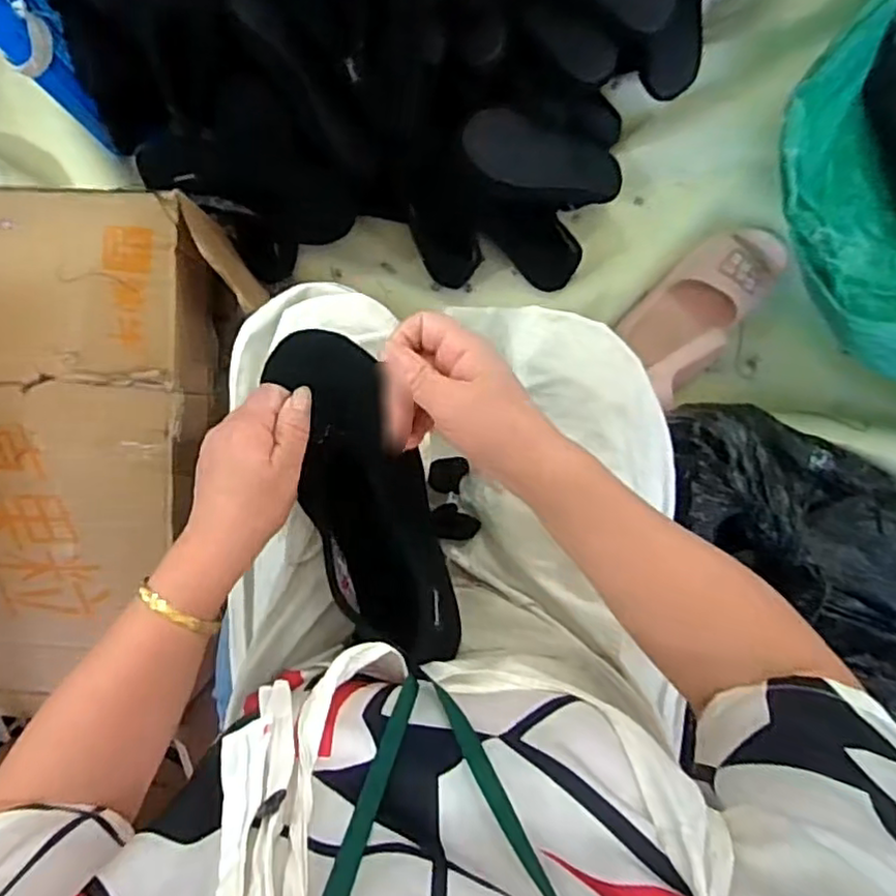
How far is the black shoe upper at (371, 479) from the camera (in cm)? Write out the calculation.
Edge pixels: (311, 329), (419, 665)
Physical size ≈ 24.8 cm
Size in pixels = √((419 - 311)² + (665 - 329)²) = 353 px
Focal length ≈ 690 px
Distance from the camera = focal length × physical size / size in pixels = 690 × 24.8 / 353 = 48.5 cm
